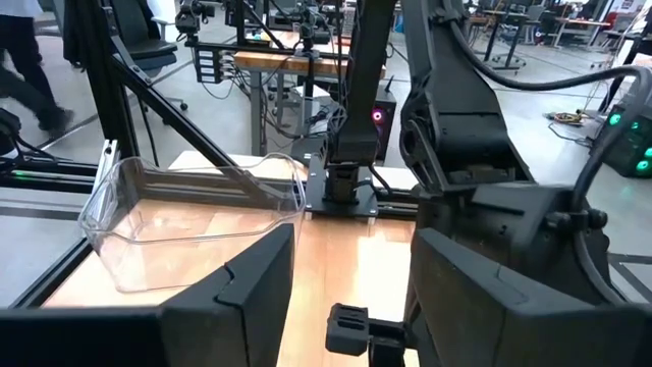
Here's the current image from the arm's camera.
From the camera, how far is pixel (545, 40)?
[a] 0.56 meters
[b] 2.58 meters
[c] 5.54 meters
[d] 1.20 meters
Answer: c
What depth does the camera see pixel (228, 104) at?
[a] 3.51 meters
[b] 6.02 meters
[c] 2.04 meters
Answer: a
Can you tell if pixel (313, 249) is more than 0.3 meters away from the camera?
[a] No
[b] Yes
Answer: b
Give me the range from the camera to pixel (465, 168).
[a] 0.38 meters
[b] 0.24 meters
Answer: b
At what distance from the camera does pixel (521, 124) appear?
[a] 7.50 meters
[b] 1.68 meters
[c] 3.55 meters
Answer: c
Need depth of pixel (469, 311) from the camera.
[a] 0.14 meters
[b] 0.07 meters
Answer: b
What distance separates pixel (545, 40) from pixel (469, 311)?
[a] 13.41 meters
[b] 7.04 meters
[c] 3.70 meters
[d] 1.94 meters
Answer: b
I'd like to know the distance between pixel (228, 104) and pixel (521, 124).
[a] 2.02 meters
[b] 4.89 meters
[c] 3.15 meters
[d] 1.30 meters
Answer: c
